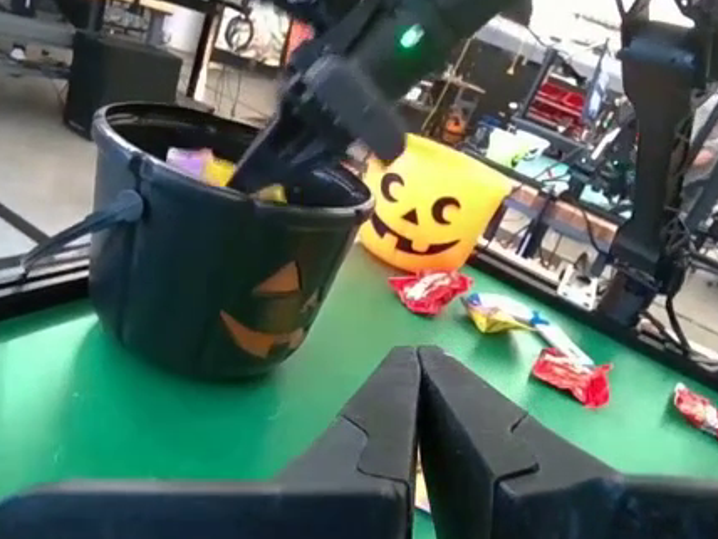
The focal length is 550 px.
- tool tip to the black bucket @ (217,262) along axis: 0.17 metres.
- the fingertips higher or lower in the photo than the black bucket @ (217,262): Lower.
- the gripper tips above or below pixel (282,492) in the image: Above.
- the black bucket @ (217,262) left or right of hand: Left.
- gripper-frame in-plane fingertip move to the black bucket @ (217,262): Left by 0.09 metres and down by 0.03 metres.
